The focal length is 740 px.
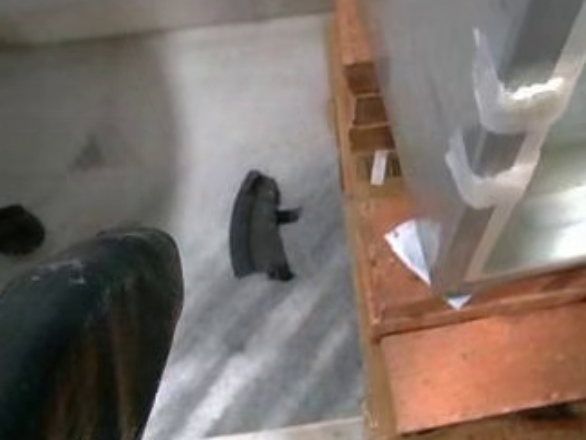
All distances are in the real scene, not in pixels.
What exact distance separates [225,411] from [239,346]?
0.221 feet

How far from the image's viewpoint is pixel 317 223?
2.674 ft

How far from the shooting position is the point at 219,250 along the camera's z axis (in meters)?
0.82

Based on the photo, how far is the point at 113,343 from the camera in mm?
78

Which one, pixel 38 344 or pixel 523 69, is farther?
pixel 523 69

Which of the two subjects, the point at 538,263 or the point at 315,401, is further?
the point at 315,401

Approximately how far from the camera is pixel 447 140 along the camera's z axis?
0.36 metres

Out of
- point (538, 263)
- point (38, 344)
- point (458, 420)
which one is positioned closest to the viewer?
point (38, 344)

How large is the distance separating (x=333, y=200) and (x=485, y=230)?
1.382 ft

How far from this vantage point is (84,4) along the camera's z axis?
2.846ft

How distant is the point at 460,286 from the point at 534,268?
5.8cm

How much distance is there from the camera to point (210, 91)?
0.88 m

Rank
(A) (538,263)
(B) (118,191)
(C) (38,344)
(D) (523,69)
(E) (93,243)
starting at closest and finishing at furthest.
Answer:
1. (C) (38,344)
2. (E) (93,243)
3. (D) (523,69)
4. (A) (538,263)
5. (B) (118,191)

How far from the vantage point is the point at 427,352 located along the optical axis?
68.8cm

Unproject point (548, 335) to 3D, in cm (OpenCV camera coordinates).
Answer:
(24.4, 11.0, 68.1)

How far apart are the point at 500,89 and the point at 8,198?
2.434 feet

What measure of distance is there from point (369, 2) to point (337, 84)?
222mm

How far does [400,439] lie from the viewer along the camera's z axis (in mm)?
694

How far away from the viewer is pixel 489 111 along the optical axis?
0.871ft

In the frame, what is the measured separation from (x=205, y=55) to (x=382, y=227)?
0.39 meters

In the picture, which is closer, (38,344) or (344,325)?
(38,344)

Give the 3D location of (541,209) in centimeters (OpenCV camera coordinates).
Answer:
(18.8, -0.8, 54.2)

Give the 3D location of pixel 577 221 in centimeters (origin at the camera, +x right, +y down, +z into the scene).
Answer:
(21.5, 0.1, 53.7)
